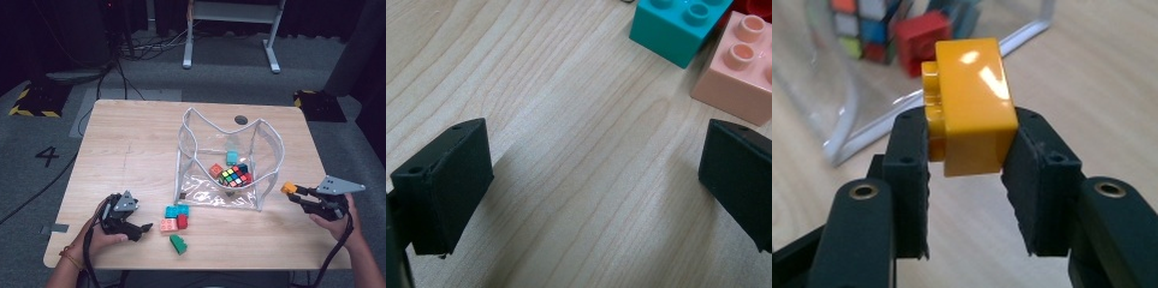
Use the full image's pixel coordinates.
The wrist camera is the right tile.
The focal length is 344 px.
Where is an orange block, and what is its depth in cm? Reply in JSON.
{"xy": [971, 104], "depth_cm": 9.4}
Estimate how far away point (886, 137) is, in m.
0.202
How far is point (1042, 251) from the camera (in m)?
0.079
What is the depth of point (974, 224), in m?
0.175
